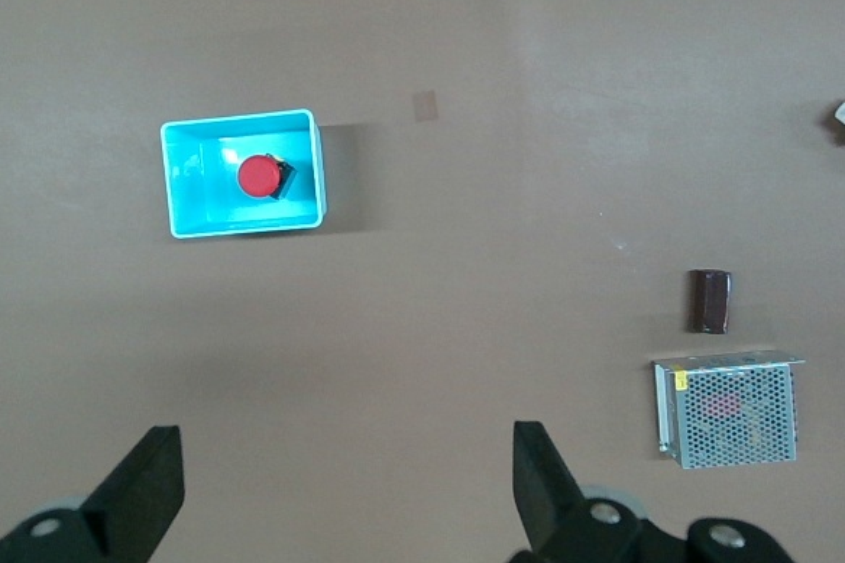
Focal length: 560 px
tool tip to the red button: 36.9cm.
